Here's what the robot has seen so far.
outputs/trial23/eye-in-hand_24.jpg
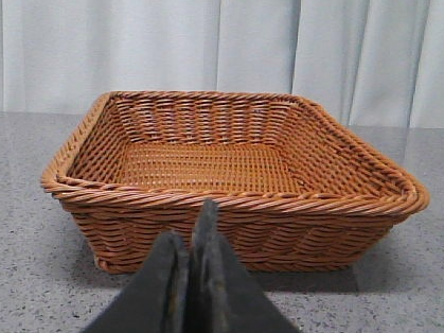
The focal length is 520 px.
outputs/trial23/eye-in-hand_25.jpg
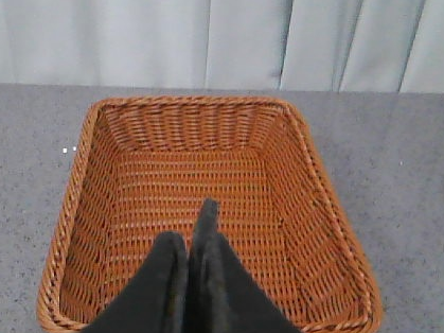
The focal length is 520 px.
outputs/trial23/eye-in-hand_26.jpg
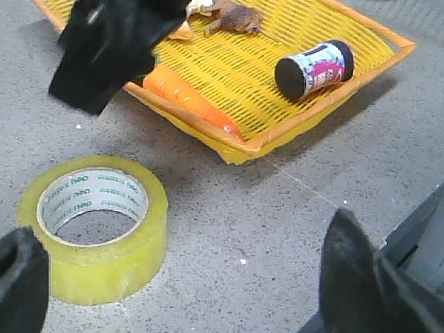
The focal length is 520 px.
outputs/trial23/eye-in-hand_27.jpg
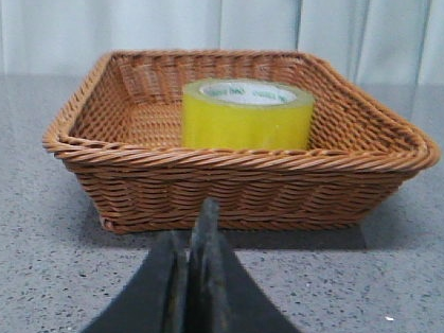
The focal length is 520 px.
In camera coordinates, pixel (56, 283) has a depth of 28.6 centimetres.
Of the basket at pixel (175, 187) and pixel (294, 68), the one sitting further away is pixel (294, 68).
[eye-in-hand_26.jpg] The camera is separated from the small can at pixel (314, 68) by 54.9 centimetres.
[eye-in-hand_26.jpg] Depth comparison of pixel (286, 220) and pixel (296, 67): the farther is pixel (296, 67).
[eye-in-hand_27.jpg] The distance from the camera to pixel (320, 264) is 31.8 centimetres.
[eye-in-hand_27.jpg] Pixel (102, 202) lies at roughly 32.2 centimetres from the camera.
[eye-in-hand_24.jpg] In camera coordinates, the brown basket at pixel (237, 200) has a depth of 30.1 centimetres.
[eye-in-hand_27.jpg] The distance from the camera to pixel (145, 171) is 29.7 centimetres.
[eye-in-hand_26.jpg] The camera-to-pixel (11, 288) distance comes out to 9.0 centimetres.
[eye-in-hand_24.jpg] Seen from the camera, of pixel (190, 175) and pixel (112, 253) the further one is pixel (190, 175).
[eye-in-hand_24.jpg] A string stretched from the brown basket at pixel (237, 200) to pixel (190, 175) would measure 21.4 centimetres.
